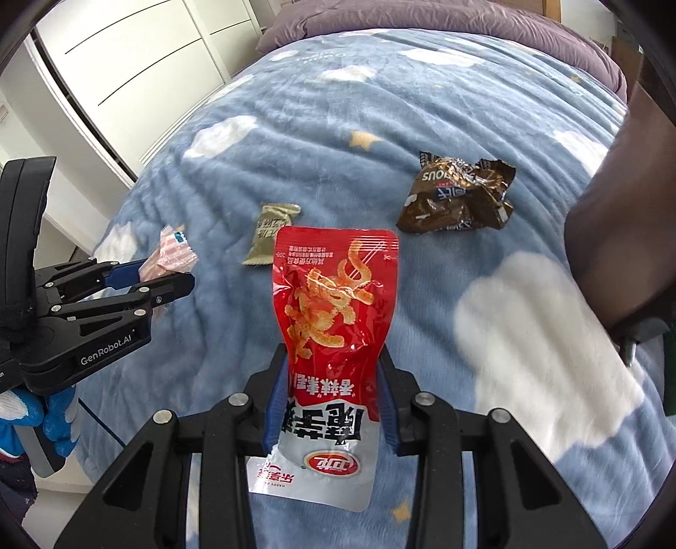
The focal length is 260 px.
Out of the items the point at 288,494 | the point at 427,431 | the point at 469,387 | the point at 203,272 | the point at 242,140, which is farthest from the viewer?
the point at 242,140

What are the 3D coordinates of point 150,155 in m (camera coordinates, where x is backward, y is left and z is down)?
(-0.729, 0.685, -0.484)

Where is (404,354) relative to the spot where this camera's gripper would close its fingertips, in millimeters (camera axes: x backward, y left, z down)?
(-17, -43, 6)

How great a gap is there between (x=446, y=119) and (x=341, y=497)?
0.341 m

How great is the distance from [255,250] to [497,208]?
17.7 centimetres

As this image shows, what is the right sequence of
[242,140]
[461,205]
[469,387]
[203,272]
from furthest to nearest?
[242,140]
[203,272]
[461,205]
[469,387]

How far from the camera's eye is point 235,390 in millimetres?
165

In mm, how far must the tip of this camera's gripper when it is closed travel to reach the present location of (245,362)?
77

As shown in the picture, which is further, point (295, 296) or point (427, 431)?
point (295, 296)

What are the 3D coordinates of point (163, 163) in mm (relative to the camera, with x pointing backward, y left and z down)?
(-381, 316, -225)

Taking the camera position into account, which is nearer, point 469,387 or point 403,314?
point 469,387

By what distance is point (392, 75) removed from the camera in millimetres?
314

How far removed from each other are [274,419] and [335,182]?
7.76 inches

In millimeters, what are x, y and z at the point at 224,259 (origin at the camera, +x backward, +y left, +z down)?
(-214, 92, -20)

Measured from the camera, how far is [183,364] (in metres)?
0.184

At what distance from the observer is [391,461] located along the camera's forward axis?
0.121m

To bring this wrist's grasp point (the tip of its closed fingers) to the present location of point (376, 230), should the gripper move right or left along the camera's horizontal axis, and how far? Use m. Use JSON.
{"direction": "right", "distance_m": 0.022}

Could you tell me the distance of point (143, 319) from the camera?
0.107 meters

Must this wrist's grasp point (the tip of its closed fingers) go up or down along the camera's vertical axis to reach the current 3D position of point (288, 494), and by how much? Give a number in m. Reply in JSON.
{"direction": "down", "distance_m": 0.060}

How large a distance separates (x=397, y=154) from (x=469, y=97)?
0.186 m

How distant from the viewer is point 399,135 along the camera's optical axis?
8.95 inches

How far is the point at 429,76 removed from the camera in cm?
29.8

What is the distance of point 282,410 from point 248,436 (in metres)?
0.024

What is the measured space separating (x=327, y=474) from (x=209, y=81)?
1.401m

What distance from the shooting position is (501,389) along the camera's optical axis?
0.121 metres

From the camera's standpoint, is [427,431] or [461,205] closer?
[427,431]

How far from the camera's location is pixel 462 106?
0.241 metres
